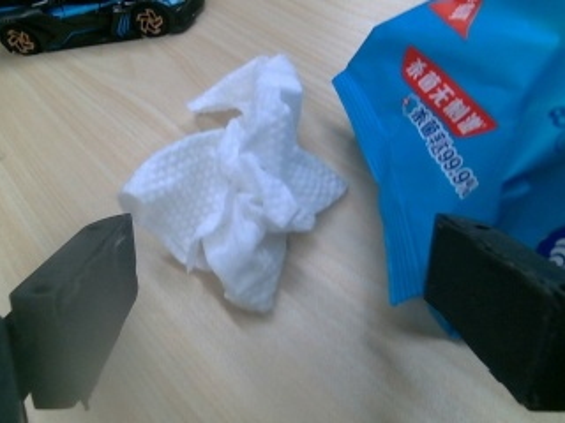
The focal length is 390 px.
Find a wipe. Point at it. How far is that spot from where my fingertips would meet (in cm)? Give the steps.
Where the fingertips would meet: at (277, 233), depth ≈ 11.2 cm
Wipe: at (241, 203), depth ≈ 13.9 cm
Forward = object depth − fingertip depth = 13.9 − 11.2 = 2.7 cm
Right of the fingertips ≈ -1.1 cm
Down from the fingertips ≈ -0.9 cm
Distance = √(forward² + right² + down²) = √(2.7² + (-1.1)² + (-0.9)²) = 3.1 cm
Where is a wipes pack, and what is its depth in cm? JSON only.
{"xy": [509, 133], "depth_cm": 10.5}
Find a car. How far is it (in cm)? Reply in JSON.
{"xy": [85, 18], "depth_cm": 24.7}
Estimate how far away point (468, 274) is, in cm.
7.6
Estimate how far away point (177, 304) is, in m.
0.15
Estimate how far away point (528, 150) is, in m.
0.09
